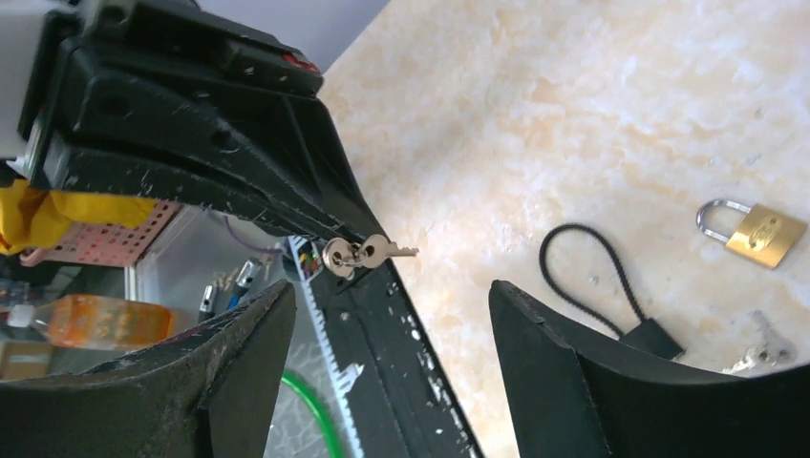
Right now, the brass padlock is 28.6 centimetres from the gripper tips.
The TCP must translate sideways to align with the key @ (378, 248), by 0.7 centimetres to the left.
